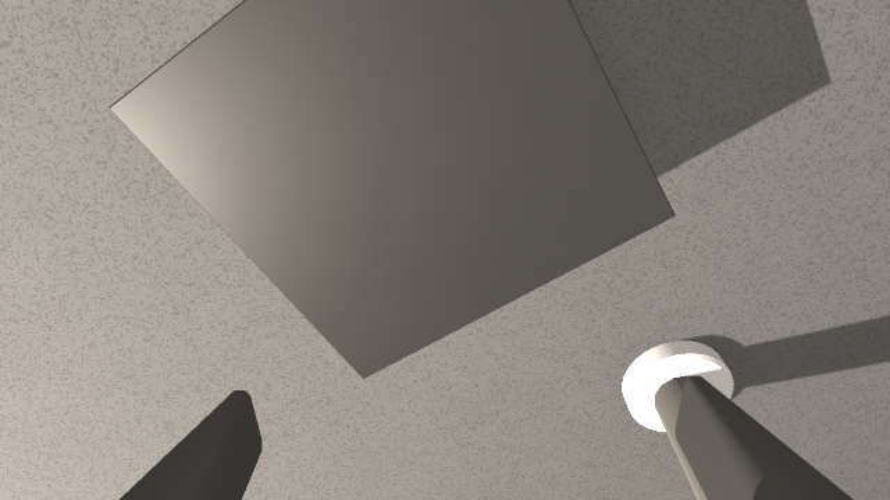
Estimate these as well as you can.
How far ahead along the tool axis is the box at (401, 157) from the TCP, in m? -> About 0.191 m.
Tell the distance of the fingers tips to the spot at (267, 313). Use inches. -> About 14.6 in.
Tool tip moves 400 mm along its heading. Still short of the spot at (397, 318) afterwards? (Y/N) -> N.
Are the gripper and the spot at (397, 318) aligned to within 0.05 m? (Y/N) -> N.
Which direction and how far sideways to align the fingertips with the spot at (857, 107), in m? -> 0.274 m right.
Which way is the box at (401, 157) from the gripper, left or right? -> Left.
